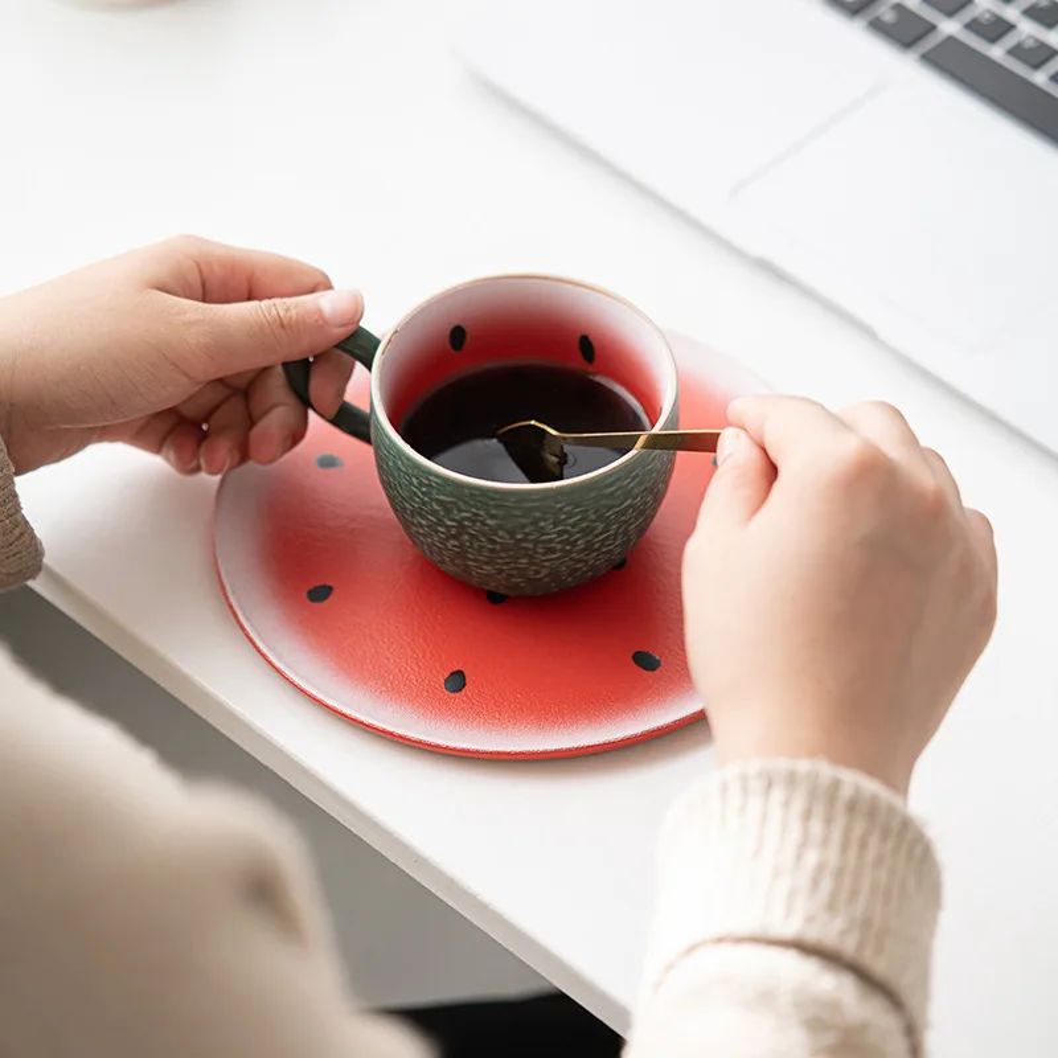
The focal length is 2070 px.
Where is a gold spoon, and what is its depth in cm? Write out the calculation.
Position in the image: (552, 446)
Edges: (507, 448), (718, 438)
Span in the image = √((718 - 507)² + (448 - 438)²) = 211 px
Physical span ≈ 6.2 cm
Distance from the camera = focal length · physical span / span in the image = 2070 · 6.2 / 211 = 60.8 cm
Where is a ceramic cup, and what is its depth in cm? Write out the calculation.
Position in the image: (504, 511)
Edges: (435, 296), (599, 571)
Span in the image = √((599 - 435)² + (571 - 296)²) = 320 px
Physical span ≈ 9.1 cm
Distance from the camera = focal length · physical span / span in the image = 2070 · 9.1 / 320 = 58.9 cm
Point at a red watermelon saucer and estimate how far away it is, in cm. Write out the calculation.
Position in the image: (452, 628)
Edges: (222, 581), (679, 628)
Span in the image = √((679 - 222)² + (628 - 581)²) = 459 px
Physical span ≈ 13.3 cm
Distance from the camera = focal length · physical span / span in the image = 2070 · 13.3 / 459 = 60.0 cm
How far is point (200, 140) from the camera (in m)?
0.757
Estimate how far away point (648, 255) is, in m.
0.717
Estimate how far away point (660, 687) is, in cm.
58.2
